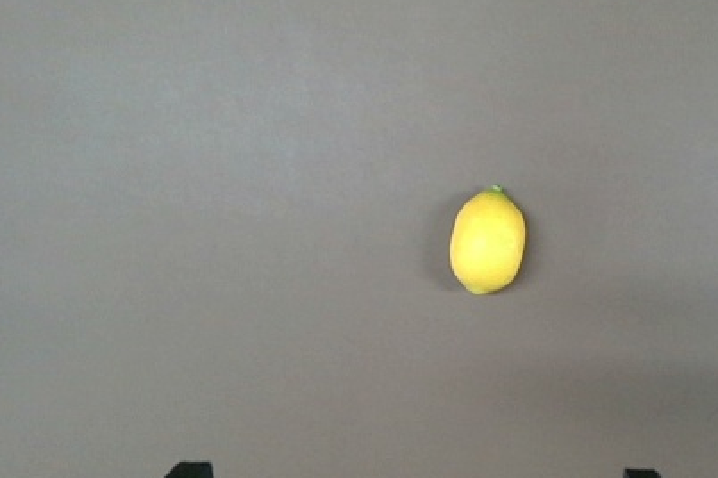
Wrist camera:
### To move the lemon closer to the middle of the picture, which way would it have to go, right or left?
left

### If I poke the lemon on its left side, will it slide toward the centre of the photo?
no

